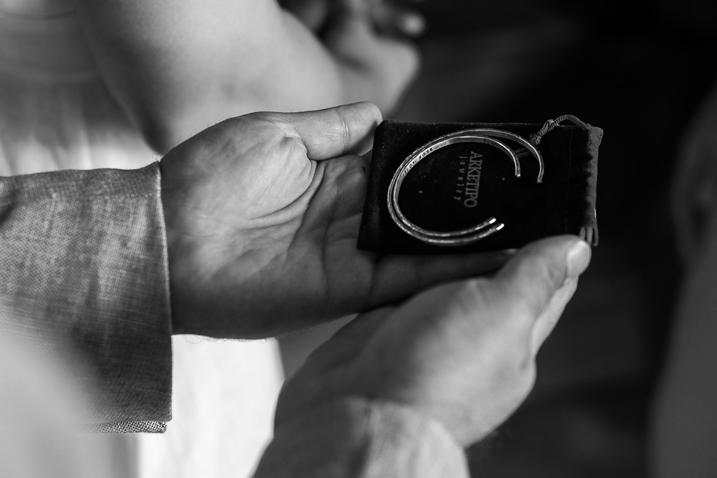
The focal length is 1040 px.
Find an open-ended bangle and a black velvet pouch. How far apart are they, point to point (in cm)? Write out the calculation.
Open-ended bangle: at (437, 145), depth ~ 47.6 cm
Black velvet pouch: at (492, 191), depth ~ 45.3 cm
Difference in the image plane ~ 3.1 cm
Depth difference = 47.6 - 45.3 = 2.3 cm
Straight-line distance = sqrt(difference in the image plane**2 + depth difference**2) = sqrt(3.1**2 + 2.3**2) = 3.9 cm
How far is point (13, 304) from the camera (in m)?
0.440
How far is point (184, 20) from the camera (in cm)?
51.8
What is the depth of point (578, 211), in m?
0.426
